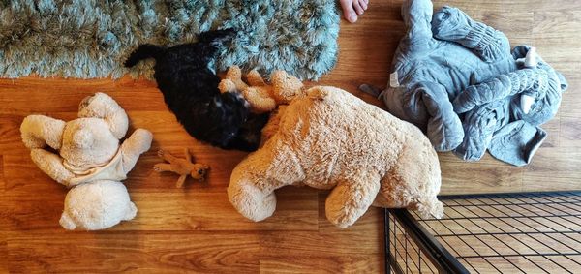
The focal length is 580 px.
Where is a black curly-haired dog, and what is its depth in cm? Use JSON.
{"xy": [202, 92], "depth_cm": 214.1}
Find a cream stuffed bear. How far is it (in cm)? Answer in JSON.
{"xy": [340, 160], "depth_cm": 205.1}
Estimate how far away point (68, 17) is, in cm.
229.3
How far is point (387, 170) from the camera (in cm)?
204.9
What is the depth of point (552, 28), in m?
2.436
